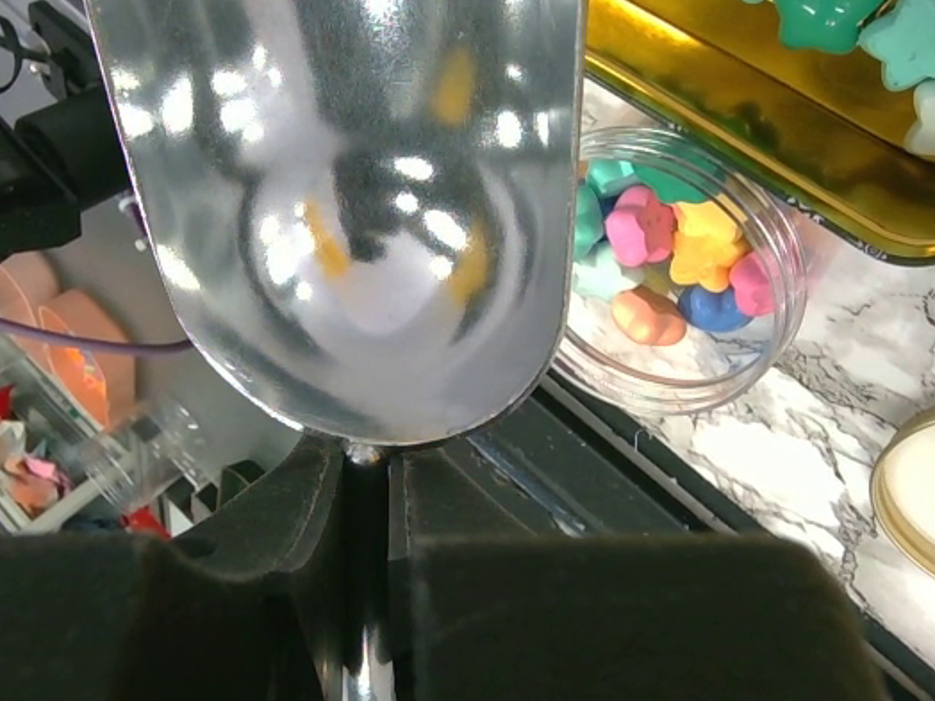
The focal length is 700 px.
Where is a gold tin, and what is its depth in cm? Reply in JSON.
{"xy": [810, 122], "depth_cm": 17.7}
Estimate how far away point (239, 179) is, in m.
0.089
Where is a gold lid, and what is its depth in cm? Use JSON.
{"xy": [925, 518], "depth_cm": 23.7}
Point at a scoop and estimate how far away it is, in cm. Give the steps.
Pixel: (341, 68)
Edge pixels: (132, 175), (573, 175)
Span in pixels = 573 − 132 = 441 px
True span ≈ 5.6 cm
Depth = focal length × true span ÷ span in pixels = 700 × 5.6 ÷ 441 = 8.9 cm
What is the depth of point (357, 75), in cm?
8.3
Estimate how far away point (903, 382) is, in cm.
21.8
